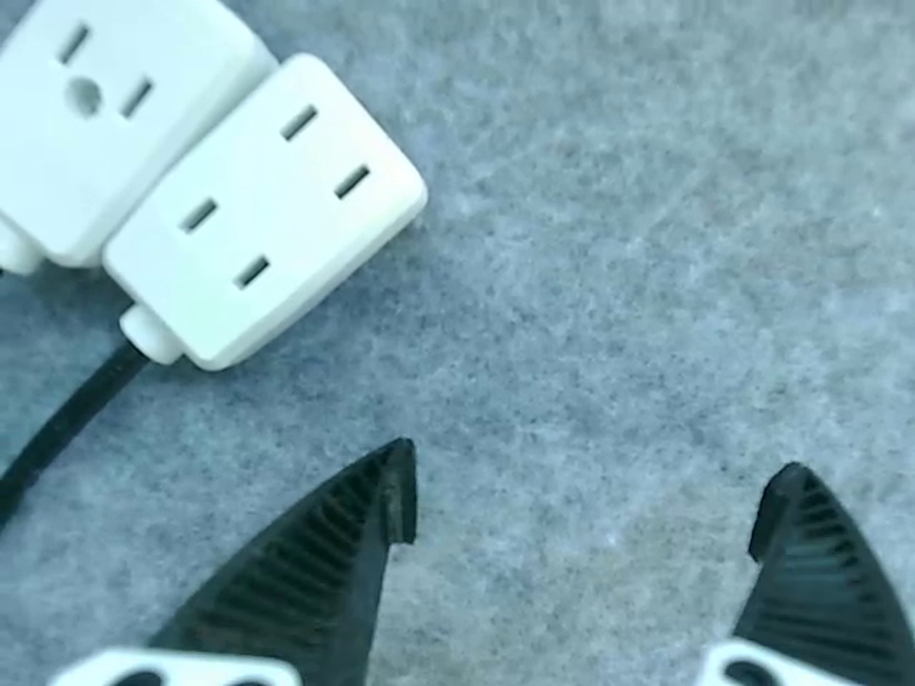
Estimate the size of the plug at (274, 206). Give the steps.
Physical size ≈ 5.5 cm
Edges: (129, 336), (372, 120)
Size in the image = √((372 − 129)² + (336 − 120)²) = 325 px
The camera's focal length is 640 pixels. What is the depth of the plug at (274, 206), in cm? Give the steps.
Distance = focal length × physical size ÷ size in the image = 640 × 5.5 ÷ 325 = 10.8 cm
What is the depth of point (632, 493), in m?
0.12
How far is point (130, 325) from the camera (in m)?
0.11
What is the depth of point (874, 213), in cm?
11.9
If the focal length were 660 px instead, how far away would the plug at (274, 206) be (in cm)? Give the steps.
Distance = focal length × physical size ÷ size in the image = 660 × 5.5 ÷ 325 = 11.2 cm
